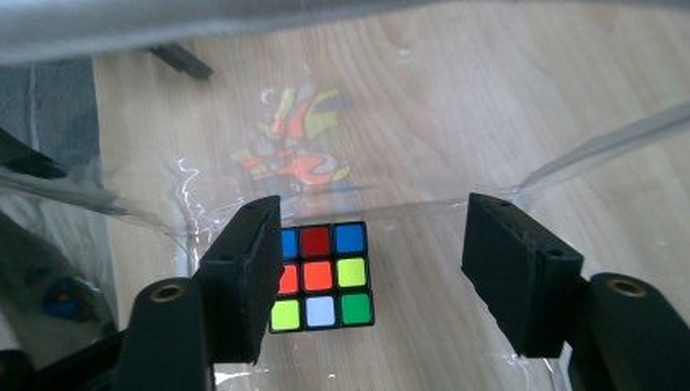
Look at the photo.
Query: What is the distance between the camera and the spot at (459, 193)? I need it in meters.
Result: 0.255 m
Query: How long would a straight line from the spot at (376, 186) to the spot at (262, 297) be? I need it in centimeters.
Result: 18.6 cm
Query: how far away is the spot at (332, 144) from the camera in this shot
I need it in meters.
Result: 0.269 m
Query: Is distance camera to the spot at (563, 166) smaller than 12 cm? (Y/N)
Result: N
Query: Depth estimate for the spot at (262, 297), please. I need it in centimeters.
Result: 8.0 cm
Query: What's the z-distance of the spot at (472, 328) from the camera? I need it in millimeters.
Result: 231 mm
